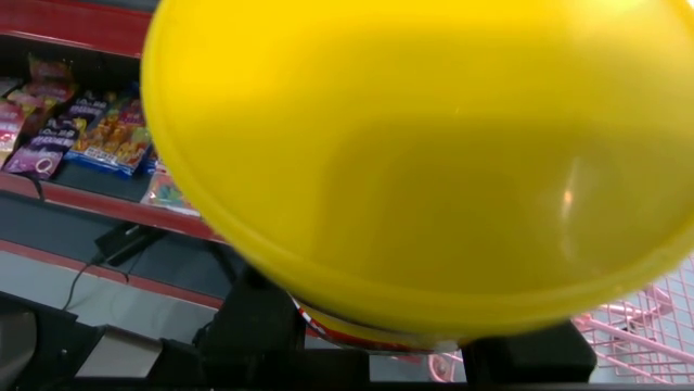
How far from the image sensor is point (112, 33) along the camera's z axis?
0.33 meters

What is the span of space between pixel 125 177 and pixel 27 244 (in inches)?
26.78

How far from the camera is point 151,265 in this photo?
1064 mm

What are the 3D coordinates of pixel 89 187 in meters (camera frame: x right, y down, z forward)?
(-0.515, -0.016, 0.711)

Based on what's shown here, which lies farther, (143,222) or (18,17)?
(143,222)

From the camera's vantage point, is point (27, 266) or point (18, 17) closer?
point (18, 17)

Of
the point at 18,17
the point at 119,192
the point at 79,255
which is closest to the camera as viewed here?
the point at 18,17

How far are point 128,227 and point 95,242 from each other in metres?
0.10

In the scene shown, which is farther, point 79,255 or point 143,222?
point 79,255

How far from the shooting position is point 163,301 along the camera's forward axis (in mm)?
1075

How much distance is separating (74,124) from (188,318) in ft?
1.98

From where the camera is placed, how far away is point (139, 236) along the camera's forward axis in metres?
1.06

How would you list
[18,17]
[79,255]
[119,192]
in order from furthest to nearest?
1. [79,255]
2. [119,192]
3. [18,17]

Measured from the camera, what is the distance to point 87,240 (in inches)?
42.49

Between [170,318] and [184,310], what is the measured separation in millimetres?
46

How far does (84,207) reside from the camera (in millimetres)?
734

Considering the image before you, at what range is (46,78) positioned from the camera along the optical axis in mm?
868

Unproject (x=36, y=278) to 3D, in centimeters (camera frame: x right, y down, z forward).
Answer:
(-97.4, 26.2, 111.5)

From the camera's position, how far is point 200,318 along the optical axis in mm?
1053

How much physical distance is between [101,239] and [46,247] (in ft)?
0.63

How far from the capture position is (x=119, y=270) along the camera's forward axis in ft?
3.46

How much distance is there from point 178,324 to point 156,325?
0.07m

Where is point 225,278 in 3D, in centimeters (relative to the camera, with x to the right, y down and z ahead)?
(-35.2, 24.4, 104.1)
